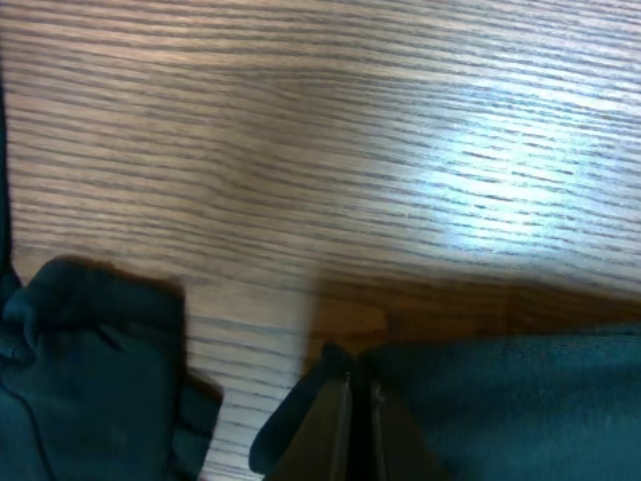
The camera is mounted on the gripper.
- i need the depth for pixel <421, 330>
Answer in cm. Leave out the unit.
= 17.2
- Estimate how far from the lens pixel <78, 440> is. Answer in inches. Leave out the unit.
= 6.8
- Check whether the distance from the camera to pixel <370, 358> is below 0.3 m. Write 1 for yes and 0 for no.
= 1
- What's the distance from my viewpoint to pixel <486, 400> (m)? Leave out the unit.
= 0.161
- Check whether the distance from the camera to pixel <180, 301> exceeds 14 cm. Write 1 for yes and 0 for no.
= 1
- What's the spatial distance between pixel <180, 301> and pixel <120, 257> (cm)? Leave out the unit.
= 3.0
